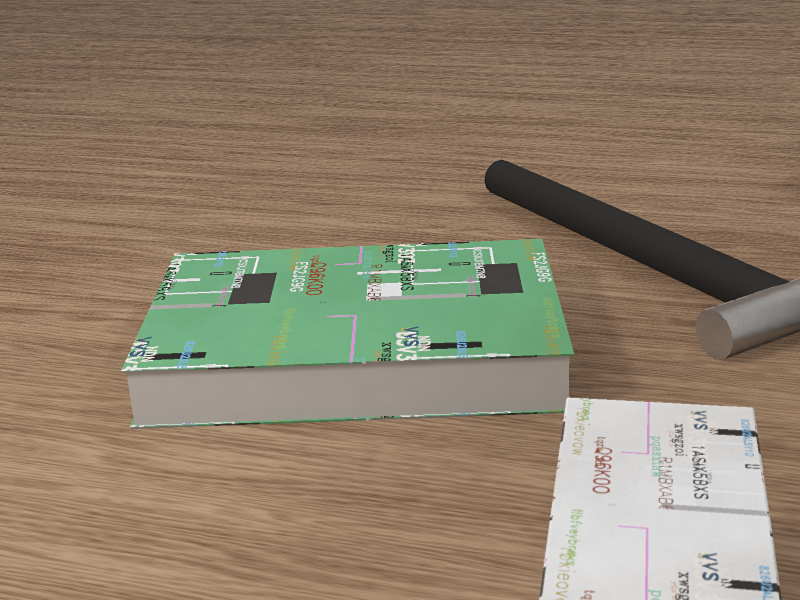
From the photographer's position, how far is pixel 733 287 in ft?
2.144

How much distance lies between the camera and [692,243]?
2.266 ft

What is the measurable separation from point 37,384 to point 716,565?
1.302 feet

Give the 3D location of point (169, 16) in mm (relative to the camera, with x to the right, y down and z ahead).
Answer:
(-289, -355, 1506)

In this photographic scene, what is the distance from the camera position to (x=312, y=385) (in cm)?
56.9

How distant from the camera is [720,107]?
40.51 inches

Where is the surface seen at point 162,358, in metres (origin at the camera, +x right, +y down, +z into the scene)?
(-0.114, 0.028, 0.575)

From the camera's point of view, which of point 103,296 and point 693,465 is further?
point 103,296

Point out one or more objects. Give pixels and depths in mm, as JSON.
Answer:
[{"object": "book", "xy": [351, 336], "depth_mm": 587}]

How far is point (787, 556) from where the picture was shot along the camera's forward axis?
46.6 cm

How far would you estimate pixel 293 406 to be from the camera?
22.60 inches

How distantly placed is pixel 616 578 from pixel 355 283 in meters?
0.329

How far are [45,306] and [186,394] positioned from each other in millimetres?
184

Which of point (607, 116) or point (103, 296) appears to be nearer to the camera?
point (103, 296)

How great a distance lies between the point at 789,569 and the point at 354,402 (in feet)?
0.696

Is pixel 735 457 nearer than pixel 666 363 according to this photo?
Yes

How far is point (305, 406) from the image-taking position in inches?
22.60

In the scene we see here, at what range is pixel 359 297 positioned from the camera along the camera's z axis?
2.062ft
